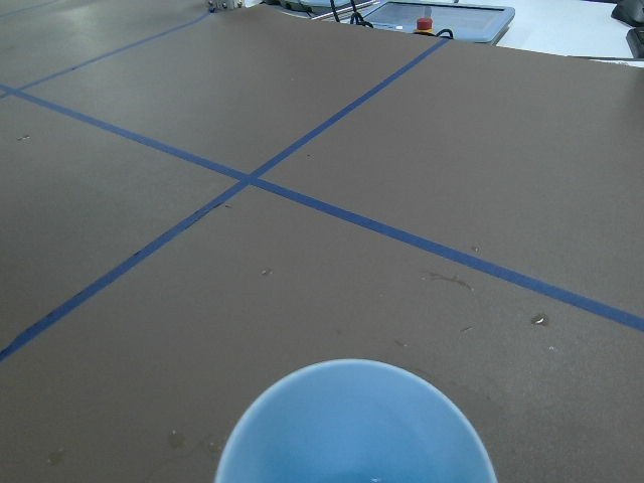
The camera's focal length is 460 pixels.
Input: Looking at this photo, what's the depth of point <319, 85>? A rough figure will do.
Output: Close to 54 centimeters.
Input: Need depth of point <308, 266> from the camera. A rough figure will do.
Output: Point <308, 266> sits about 31 centimeters away.
Input: I need the actual distance from point <308, 266> to point <170, 260>, not the on-screen one. A rough figure will do.
Output: approx 10 centimeters
Input: Range to point <340, 234>? A rough figure will do.
Output: I'd say 33 centimeters.
Input: Say the depth of point <170, 260>. A rough figure will do.
Output: I'd estimate 32 centimeters.
Input: What's the camera's distance to point <242, 466>? A rough figure will do.
Output: Close to 14 centimeters.
